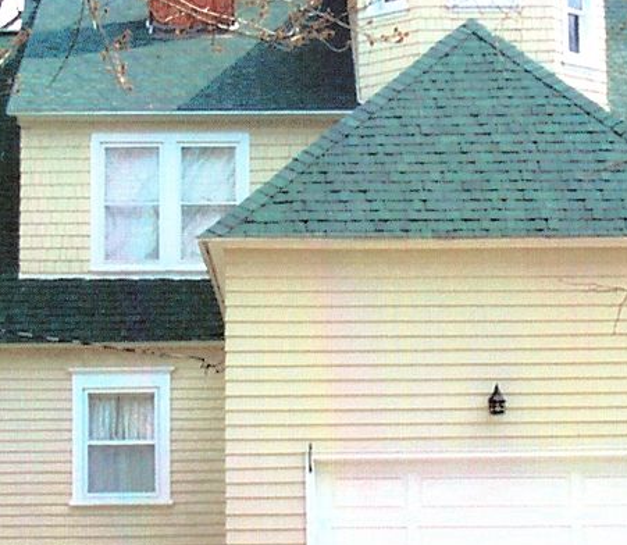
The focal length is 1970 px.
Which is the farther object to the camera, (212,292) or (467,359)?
(212,292)

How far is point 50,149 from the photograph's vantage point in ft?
78.0

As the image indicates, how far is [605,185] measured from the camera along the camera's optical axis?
1661 centimetres

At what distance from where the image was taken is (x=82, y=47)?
24.6 metres

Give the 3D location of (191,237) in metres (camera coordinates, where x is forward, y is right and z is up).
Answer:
(23.78, -1.47, 0.43)

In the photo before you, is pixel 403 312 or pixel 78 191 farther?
pixel 78 191

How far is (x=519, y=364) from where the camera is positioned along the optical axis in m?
16.3

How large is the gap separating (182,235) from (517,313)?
26.6 ft

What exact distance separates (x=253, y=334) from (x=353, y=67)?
343 inches

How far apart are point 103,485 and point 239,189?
3.88 meters

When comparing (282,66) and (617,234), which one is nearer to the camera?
(617,234)

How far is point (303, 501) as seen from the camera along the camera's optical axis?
1617 centimetres

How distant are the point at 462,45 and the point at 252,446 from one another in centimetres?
443

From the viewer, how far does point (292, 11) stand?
12.4m

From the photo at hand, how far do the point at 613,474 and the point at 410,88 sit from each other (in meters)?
3.95

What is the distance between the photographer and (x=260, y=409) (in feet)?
53.4

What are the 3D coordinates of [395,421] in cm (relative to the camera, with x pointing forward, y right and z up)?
(1628, 68, -123)

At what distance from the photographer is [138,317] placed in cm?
2324

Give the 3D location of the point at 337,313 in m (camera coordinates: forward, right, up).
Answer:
(16.41, 0.20, -0.34)

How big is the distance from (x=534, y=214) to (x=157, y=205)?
839cm

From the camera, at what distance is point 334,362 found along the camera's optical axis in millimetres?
16325
